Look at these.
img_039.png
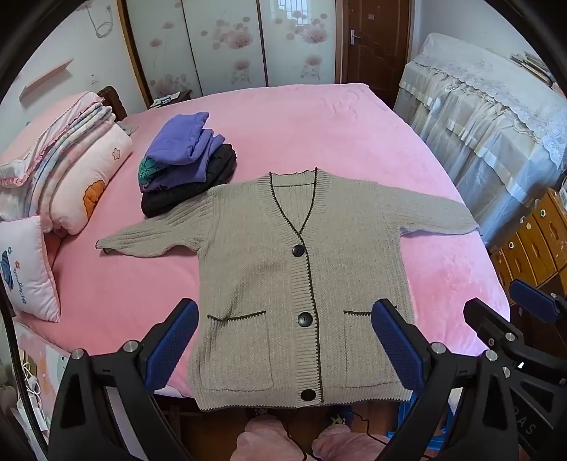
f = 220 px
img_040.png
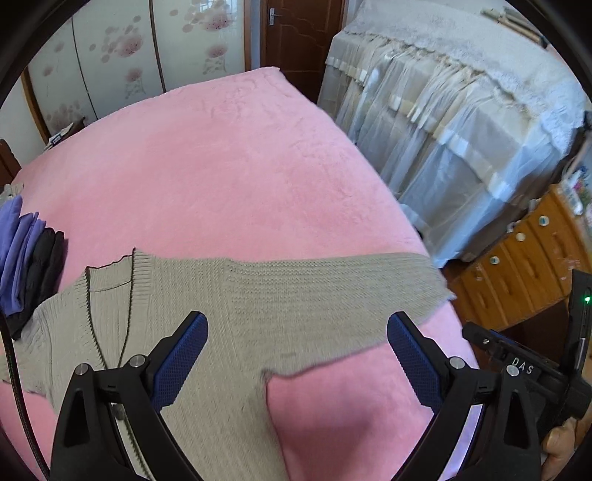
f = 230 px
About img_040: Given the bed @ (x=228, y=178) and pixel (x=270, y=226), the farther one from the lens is the bed @ (x=228, y=178).
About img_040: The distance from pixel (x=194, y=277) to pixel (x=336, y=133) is 51 cm.
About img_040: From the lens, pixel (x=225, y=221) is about 41 cm away.
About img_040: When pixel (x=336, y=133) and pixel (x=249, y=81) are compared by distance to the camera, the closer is pixel (x=336, y=133).
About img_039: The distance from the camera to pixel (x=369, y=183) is 61 cm.
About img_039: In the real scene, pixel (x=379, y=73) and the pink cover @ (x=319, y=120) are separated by 225 cm, point to point.
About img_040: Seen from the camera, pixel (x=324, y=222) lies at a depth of 41 cm.
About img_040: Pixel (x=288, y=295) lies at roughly 34 cm from the camera.
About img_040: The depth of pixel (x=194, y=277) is 35 cm.
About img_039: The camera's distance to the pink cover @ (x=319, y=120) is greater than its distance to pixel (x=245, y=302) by 44 cm.
